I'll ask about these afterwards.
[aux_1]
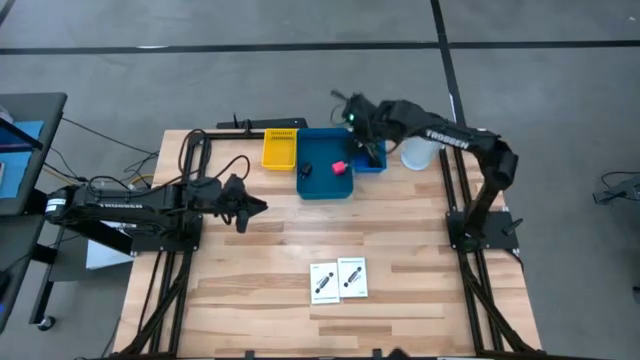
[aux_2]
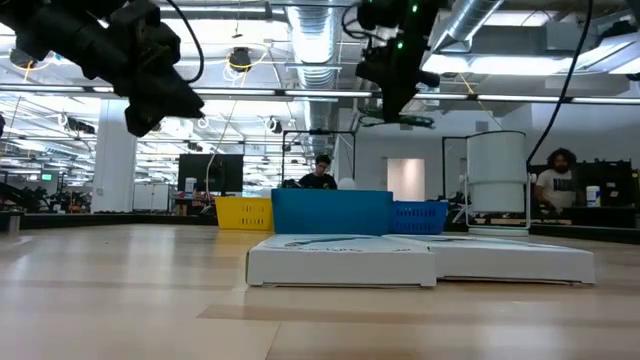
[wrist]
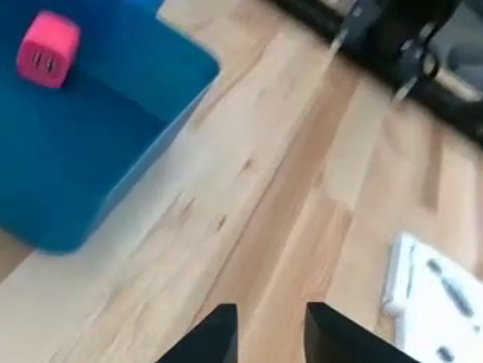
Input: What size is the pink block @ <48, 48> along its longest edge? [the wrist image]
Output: It measures roughly 2.1 inches.
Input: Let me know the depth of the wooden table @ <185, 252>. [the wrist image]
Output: 12.6 inches or so.
